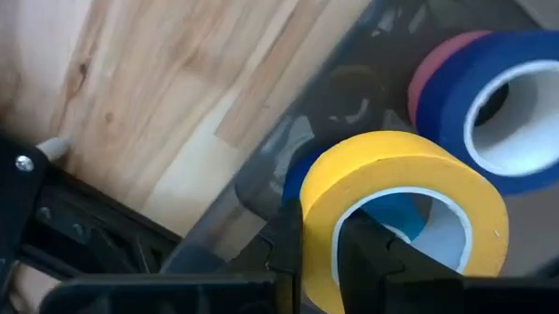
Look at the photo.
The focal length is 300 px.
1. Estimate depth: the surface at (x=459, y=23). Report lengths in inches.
~5.7 in
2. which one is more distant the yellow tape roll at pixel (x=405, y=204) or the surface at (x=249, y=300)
the yellow tape roll at pixel (x=405, y=204)
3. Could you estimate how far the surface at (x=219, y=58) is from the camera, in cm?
~16.1 cm
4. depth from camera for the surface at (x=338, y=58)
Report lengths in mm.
~156 mm
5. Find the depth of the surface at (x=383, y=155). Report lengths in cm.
~7.8 cm
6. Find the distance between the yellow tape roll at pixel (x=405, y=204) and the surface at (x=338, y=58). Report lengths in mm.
~92 mm
